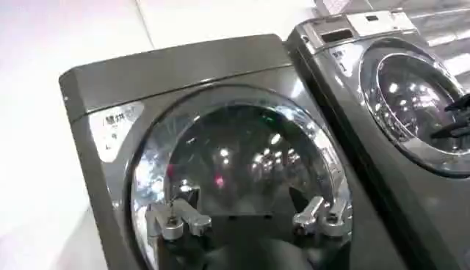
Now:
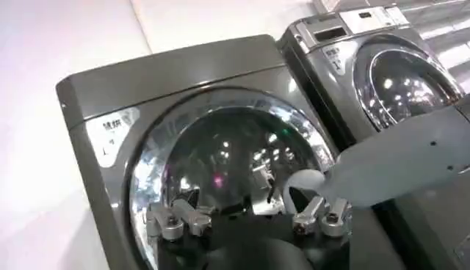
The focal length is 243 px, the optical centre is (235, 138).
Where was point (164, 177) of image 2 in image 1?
[166, 175]
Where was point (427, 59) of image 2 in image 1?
[433, 64]
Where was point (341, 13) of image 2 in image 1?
[348, 15]
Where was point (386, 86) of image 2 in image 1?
[392, 90]
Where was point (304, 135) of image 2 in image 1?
[309, 135]
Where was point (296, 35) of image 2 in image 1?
[302, 36]
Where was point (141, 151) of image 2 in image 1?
[143, 148]
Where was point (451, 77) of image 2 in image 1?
[457, 83]
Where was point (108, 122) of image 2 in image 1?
[111, 116]
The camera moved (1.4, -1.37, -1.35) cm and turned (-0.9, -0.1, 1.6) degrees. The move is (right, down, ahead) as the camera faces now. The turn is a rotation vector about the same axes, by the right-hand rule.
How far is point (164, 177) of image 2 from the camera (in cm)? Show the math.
Match in image 1: (166, 175)
Lens distortion: small
With the camera's turn undone = (166, 175) rotated by (0.9, 0.1, -1.6) degrees = (168, 173)
Shift in x = 168 - 164 = 4 px, too small to triangulate
Depth: about 56.6 cm
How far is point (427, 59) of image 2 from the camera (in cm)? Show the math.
Match in image 1: (433, 64)
Lens distortion: small
With the camera's turn undone = (433, 64) rotated by (0.9, 0.1, -1.6) degrees = (433, 54)
Shift in x = 433 - 427 = 6 px, too small to triangulate
Depth: about 100.4 cm
